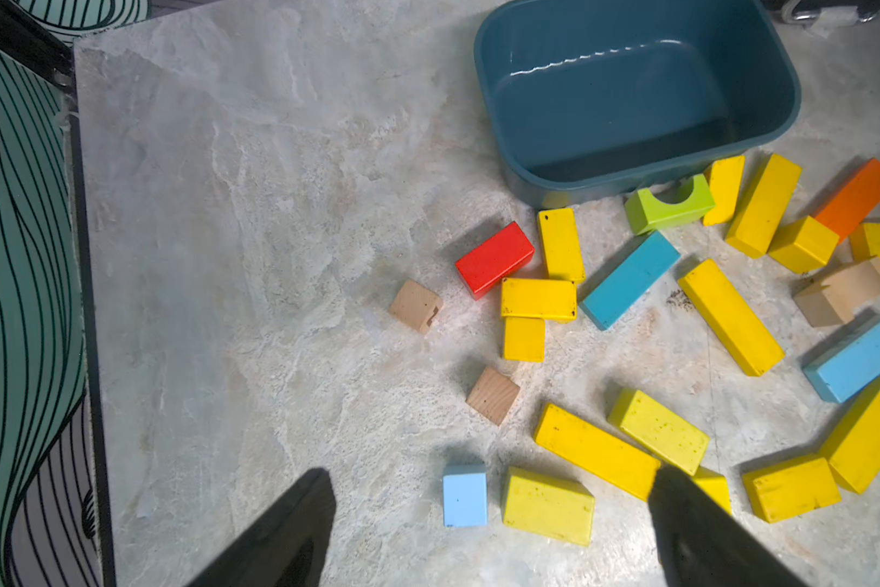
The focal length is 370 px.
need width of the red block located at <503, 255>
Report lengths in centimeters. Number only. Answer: 3.0
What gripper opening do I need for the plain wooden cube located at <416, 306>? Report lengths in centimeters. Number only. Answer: 3.2
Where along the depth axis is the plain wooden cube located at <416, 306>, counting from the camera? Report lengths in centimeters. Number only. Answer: 27.2
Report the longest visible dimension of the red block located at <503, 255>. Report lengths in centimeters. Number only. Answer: 5.8
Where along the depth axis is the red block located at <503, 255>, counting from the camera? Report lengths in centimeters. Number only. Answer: 28.3
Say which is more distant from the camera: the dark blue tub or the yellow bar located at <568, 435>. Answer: dark blue tub
